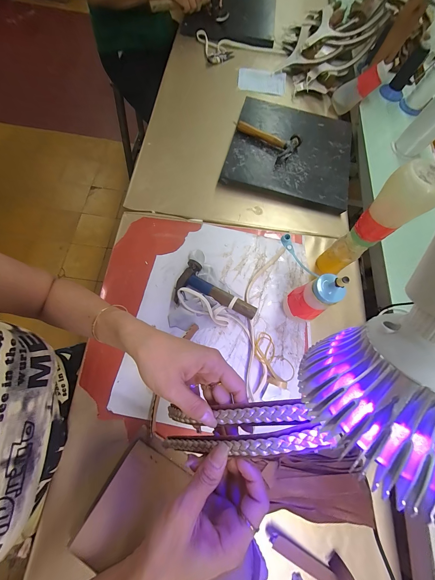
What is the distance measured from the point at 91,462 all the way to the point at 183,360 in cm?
27.9

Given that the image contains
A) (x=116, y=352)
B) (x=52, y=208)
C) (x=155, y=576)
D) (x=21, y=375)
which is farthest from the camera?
(x=52, y=208)

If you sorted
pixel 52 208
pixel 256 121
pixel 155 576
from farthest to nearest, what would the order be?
pixel 52 208 > pixel 256 121 > pixel 155 576

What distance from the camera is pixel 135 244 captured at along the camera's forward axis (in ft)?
1.510

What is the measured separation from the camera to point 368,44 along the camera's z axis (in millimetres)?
625

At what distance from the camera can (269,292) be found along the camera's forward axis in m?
0.458

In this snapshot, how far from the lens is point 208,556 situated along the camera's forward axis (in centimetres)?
17.0

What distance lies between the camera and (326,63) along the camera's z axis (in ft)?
2.125

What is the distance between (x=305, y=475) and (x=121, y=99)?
1.371 meters

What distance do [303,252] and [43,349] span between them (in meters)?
0.478

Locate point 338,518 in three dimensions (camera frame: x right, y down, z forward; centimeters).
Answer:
(16.7, 31.6, 31.0)

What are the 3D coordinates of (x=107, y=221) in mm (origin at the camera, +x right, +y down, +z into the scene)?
(-619, -385, 1259)

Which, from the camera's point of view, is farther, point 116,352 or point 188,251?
point 188,251

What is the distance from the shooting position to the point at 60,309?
11.59 inches

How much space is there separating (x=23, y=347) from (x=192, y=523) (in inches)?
8.83

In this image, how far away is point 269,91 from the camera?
675 mm

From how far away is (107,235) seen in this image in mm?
1241

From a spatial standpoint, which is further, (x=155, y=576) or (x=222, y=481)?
(x=222, y=481)

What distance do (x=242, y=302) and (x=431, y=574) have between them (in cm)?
46.5

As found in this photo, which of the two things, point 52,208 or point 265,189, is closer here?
point 265,189

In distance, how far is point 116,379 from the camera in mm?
377

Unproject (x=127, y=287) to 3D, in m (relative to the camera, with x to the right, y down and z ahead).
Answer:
(-0.175, -0.004, 0.433)

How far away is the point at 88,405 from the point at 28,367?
173mm
